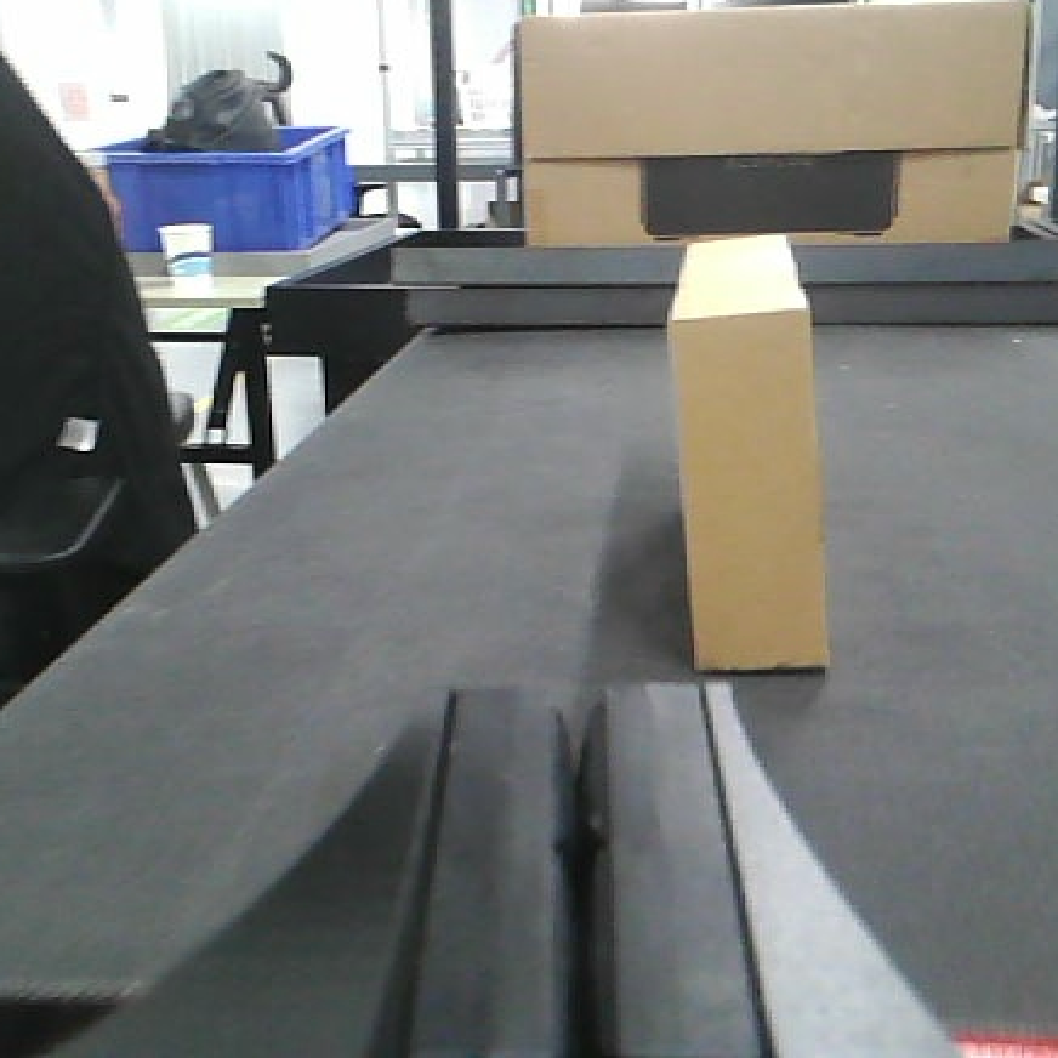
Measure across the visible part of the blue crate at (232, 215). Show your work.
Actual size ≈ 14.0 cm
Edge pixels: (227, 154), (235, 251)
Size in pixels = sqrt((235 - 227)^2 + (251 - 154)^2) = 97 px
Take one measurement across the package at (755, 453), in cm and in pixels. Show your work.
Actual size ≈ 5.2 cm
Edge pixels: (680, 460), (818, 449)
Size in pixels = sqrt((818 - 680)^2 + (460 - 449)^2) = 138 px
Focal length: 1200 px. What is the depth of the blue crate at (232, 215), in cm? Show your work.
Distance = focal length * actual size / size in pixels = 1200 * 14.0 / 97 = 173.2 cm
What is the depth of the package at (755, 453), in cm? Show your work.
Distance = focal length * actual size / size in pixels = 1200 * 5.2 / 138 = 45.2 cm
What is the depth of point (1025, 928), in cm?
34.3
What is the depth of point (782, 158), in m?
1.12
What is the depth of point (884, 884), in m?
0.36
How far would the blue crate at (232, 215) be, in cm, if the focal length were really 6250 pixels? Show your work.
Distance = focal length * actual size / size in pixels = 6250 * 14.0 / 97 = 902.1 cm
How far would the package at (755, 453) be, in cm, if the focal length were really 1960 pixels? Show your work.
Distance = focal length * actual size / size in pixels = 1960 * 5.2 / 138 = 73.9 cm
